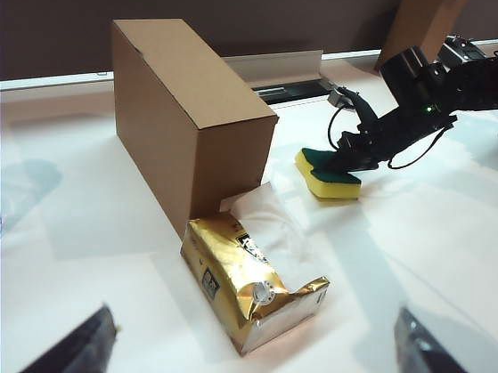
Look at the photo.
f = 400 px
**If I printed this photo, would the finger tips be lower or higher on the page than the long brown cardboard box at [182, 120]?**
lower

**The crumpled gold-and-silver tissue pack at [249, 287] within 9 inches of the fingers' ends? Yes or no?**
no

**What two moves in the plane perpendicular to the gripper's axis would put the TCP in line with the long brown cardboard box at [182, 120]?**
4.0 inches to the left, then 3.0 inches down

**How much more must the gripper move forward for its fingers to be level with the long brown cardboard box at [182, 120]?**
approximately 11.7 inches

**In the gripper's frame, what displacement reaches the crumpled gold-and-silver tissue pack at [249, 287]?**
1.3 inches to the left, then 8.3 inches down, then 8.3 inches forward

